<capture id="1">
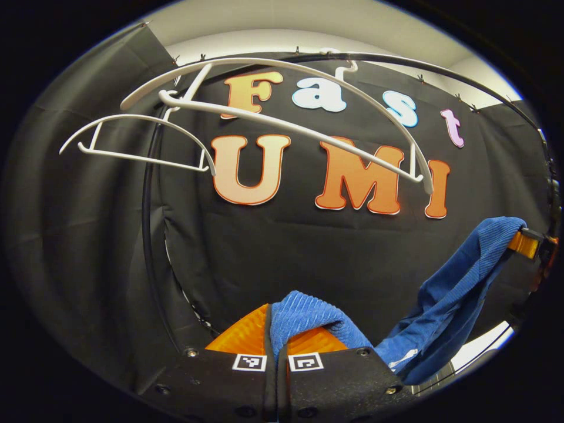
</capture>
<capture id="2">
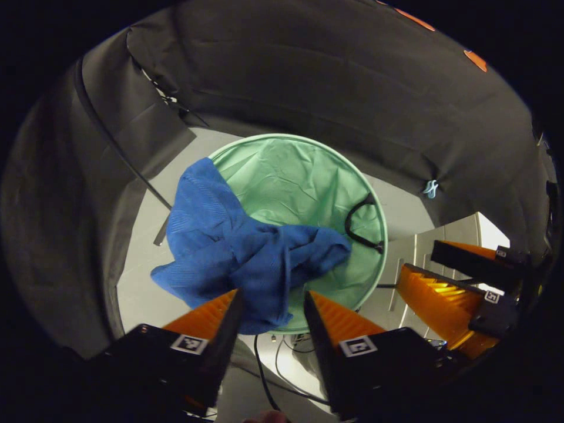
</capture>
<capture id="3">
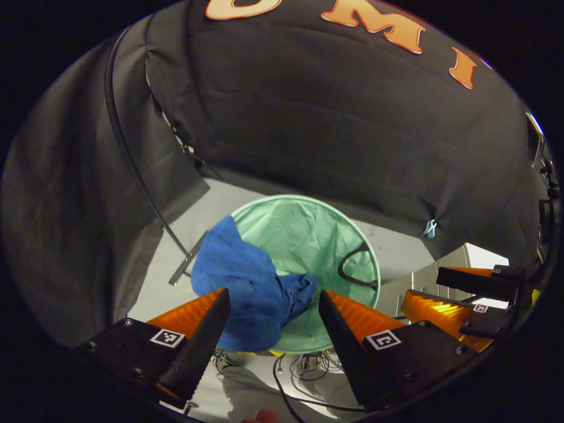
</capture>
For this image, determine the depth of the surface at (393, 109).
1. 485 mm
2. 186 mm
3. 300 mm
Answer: 1
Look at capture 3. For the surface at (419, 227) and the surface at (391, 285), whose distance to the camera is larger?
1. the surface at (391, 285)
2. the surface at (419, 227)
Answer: 2
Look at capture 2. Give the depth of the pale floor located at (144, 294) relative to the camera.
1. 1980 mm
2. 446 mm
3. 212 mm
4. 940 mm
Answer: 2
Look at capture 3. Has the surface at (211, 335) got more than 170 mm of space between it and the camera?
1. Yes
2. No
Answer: 2
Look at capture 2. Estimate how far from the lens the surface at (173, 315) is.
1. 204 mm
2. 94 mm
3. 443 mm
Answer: 3
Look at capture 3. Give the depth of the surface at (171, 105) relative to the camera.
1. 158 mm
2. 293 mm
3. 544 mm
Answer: 3
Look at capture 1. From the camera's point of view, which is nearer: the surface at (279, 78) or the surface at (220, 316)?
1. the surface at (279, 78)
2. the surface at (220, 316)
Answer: 1
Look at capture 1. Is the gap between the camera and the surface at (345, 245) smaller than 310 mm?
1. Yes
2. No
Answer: 2
